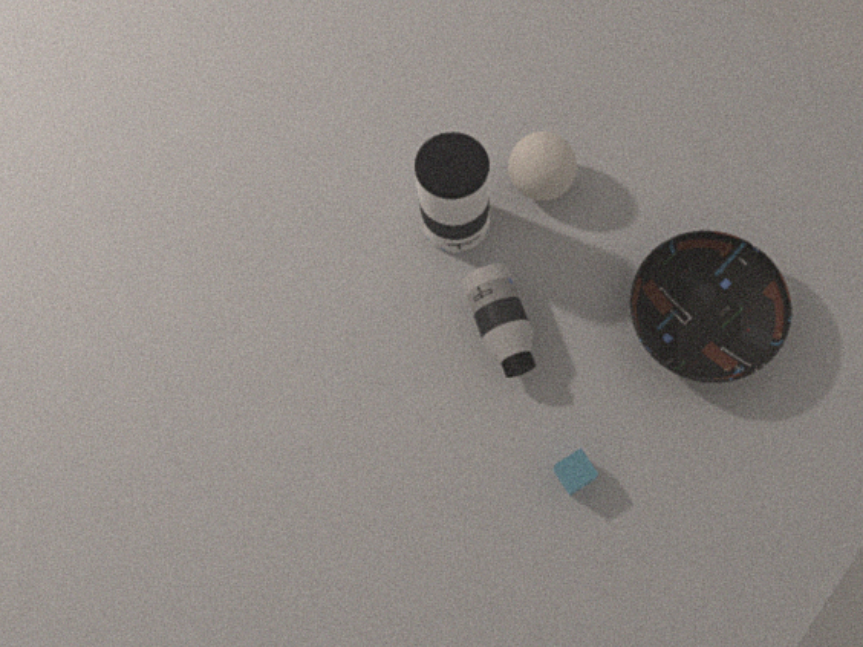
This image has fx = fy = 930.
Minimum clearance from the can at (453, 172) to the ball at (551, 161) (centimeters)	3.1
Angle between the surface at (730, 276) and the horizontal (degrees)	26
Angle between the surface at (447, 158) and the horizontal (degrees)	0
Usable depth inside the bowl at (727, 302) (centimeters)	3.6
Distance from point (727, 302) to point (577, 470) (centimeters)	22.9
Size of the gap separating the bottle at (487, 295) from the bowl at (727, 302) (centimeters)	9.2
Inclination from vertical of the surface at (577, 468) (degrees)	90
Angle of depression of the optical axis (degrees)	70
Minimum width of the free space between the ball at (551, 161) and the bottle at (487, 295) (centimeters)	7.6
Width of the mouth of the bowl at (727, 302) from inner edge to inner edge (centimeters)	14.5
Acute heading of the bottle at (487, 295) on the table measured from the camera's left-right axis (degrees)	72
